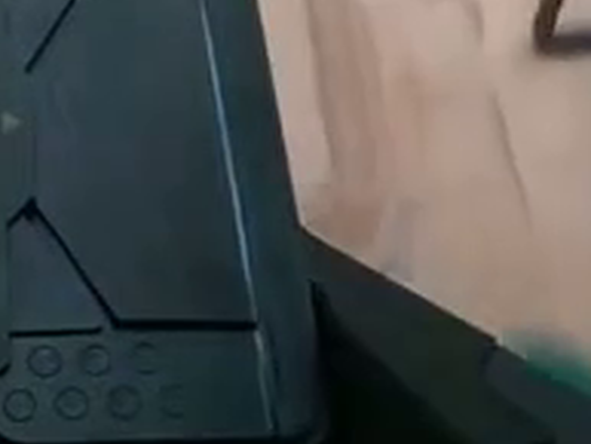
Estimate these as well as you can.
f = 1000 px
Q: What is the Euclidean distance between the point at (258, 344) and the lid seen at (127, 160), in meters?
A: 0.021 m
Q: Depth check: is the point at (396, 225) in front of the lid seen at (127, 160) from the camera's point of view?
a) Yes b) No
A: b
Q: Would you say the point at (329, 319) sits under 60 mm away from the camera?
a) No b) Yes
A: a
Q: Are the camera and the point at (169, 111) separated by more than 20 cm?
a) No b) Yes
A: a
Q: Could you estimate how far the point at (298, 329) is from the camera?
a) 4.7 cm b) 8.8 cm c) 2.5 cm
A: b
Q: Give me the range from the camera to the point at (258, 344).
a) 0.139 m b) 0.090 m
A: b
